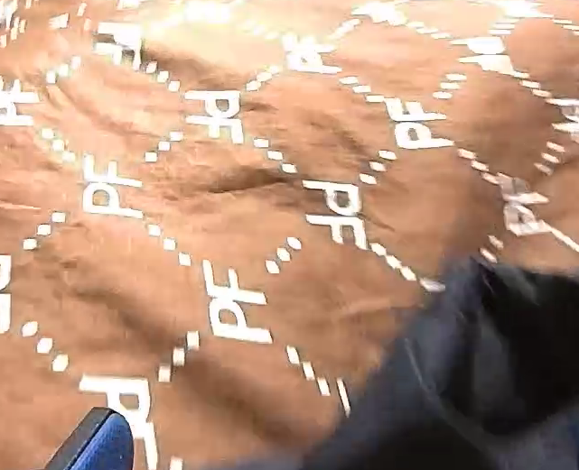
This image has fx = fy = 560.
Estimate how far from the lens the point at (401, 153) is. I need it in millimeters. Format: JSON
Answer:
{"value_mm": 287}
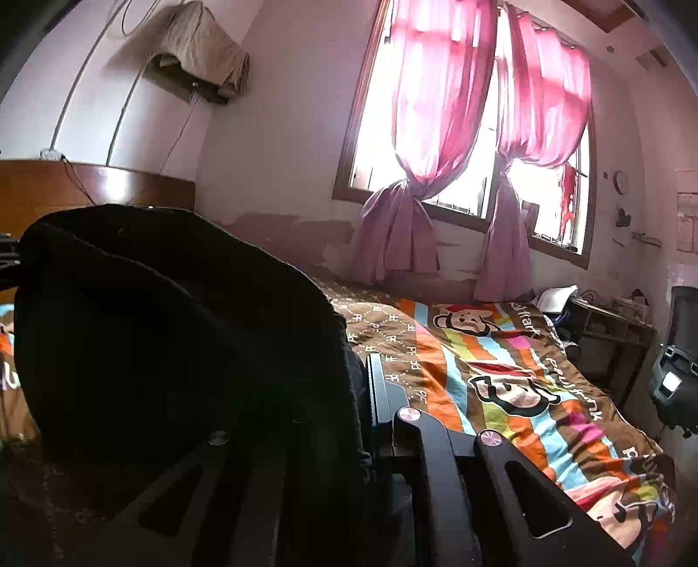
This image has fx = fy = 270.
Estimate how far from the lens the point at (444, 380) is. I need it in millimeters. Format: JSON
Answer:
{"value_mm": 556}
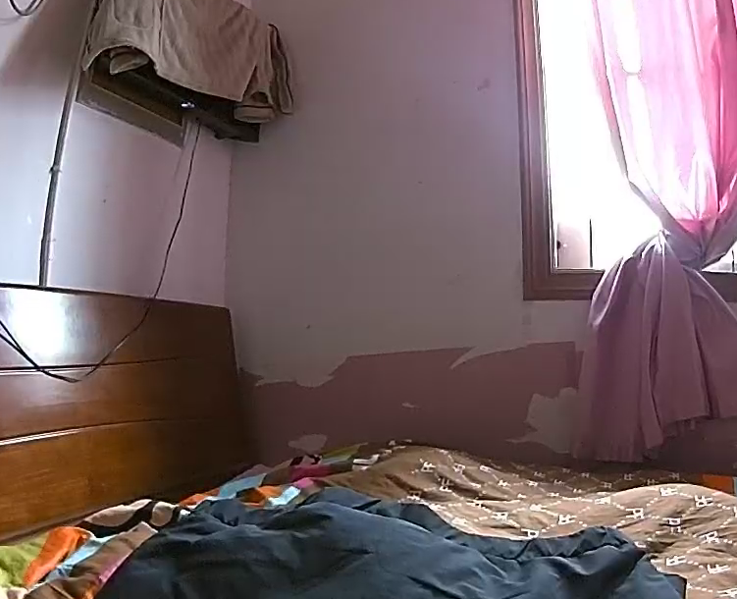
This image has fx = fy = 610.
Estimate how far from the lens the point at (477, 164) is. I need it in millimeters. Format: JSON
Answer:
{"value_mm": 1717}
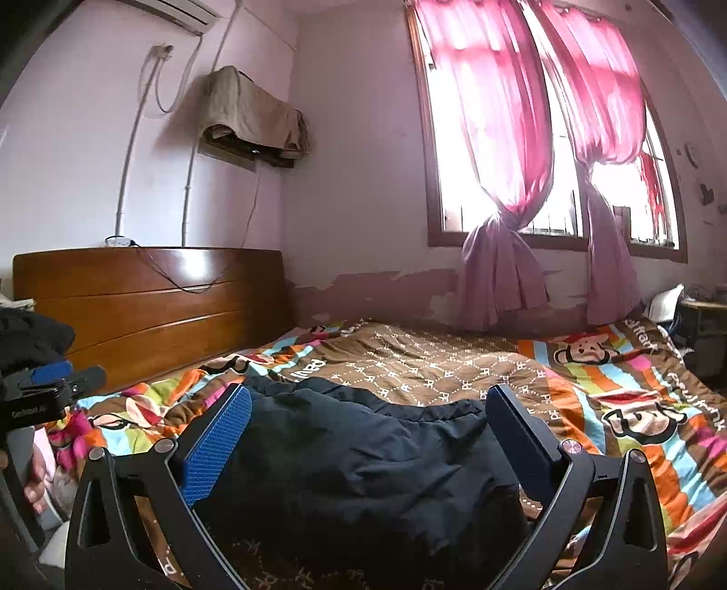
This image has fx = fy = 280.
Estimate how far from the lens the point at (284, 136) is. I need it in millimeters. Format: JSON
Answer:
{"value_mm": 1424}
